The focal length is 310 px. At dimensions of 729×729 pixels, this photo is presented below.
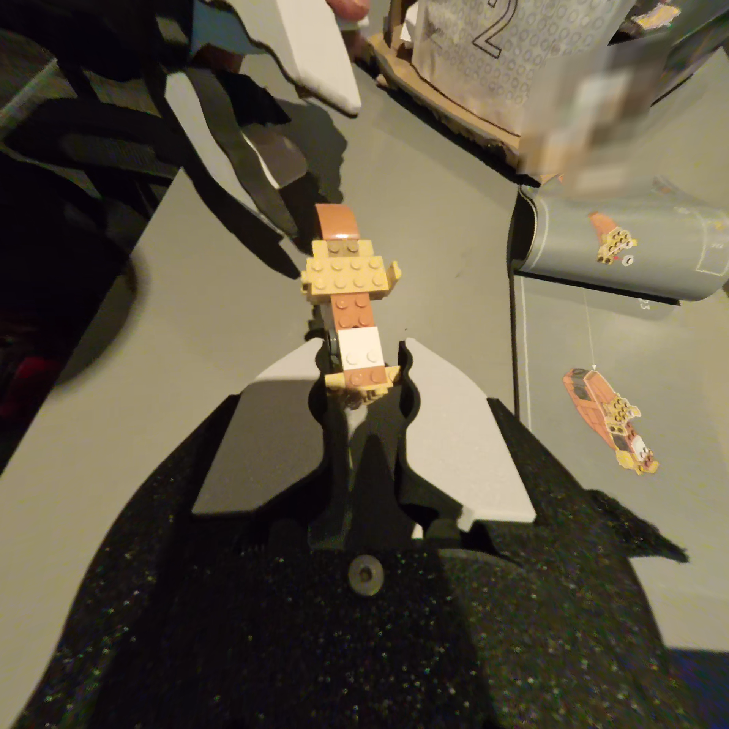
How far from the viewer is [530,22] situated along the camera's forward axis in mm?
230

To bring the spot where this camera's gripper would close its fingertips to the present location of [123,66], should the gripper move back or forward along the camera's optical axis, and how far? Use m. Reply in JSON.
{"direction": "forward", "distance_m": 0.112}

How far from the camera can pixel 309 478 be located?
0.07 meters

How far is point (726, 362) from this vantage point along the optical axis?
0.704ft

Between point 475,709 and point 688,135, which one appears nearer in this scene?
point 475,709

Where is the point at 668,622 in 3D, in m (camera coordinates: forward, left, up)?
(0.153, -0.152, -0.129)

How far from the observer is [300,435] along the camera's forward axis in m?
0.08

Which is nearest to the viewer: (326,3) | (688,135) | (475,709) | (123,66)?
(475,709)

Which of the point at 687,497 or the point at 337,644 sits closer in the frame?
the point at 337,644

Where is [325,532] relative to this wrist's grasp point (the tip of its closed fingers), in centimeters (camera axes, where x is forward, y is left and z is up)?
(1.1, 2.0, -9.5)

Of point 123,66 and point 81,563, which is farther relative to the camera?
point 123,66

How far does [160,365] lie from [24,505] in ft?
0.28

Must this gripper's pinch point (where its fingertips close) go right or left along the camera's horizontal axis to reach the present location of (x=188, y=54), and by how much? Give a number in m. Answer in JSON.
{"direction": "left", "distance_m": 0.086}

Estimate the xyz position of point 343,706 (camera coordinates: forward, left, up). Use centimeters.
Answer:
(3.8, 0.3, -4.2)

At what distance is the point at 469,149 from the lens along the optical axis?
0.28m

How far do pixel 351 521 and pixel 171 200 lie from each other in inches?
10.04

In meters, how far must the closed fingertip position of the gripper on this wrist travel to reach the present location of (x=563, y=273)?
0.16

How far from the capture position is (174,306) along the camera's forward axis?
19.5 cm

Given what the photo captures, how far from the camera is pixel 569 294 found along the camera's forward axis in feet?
0.73

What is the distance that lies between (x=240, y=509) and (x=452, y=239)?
0.24m

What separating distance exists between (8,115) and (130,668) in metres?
2.37

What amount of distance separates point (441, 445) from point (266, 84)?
1.224ft

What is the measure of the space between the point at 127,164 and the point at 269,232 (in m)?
0.24

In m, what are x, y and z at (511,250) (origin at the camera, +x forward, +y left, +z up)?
(0.239, -0.115, 0.089)

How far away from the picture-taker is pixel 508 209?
256mm

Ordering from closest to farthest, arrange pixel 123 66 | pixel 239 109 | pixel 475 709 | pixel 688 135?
pixel 475 709 → pixel 239 109 → pixel 123 66 → pixel 688 135

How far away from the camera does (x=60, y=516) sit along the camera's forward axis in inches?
5.83
